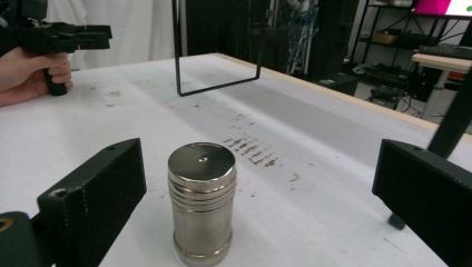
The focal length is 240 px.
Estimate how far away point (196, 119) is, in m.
0.358
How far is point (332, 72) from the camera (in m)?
2.409
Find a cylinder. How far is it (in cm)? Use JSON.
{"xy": [202, 206], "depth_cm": 13.7}
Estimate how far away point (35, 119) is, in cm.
33.3
